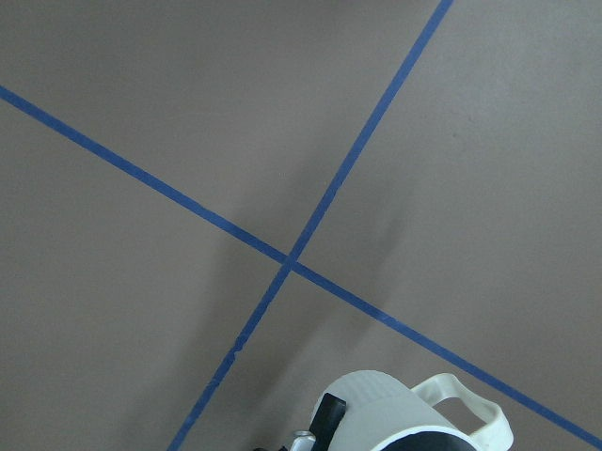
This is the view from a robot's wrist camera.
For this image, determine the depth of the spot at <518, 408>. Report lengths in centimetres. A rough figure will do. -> 44 cm
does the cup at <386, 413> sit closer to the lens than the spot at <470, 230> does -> Yes
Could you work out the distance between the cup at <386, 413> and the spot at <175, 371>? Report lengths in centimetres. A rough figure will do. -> 26 cm
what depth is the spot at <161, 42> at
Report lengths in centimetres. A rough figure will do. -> 39 cm
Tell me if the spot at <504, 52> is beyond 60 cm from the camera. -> No
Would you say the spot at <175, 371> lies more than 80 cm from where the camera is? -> No
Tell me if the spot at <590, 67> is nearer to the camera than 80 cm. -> Yes
